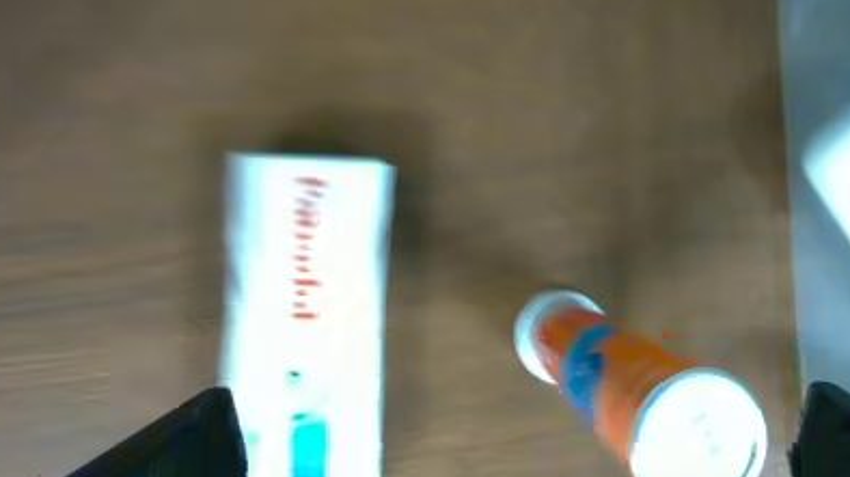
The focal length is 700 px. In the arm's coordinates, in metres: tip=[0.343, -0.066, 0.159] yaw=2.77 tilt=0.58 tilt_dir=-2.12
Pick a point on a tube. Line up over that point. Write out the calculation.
Tube: at (643, 402)
Where the gripper would land: (469, 316)
Error right in the picture ≈ 0.029 m
Error up in the picture ≈ -0.005 m
Picture right, in the arm's axes = (cos(yaw), sin(yaw)) = (cos(2.77), sin(2.77)) = (-0.932, 0.363)
Picture up, in the arm's axes = (-sin(yaw), cos(yaw)) = (-0.363, -0.932)
Move = error right · picture right + error up · picture up = 0.029 · (-0.932, 0.363) + (-0.005) · (-0.363, -0.932) = (-0.025, 0.015) m
Goal = tip + move = (0.343, -0.066) + (-0.025, 0.015) = (0.318, -0.051) m
Length of the move = √((-0.025)² + 0.015²) = 0.029 m
Lined up before the move (within 0.02 m)? 0.029 ≥ 0.02, so no
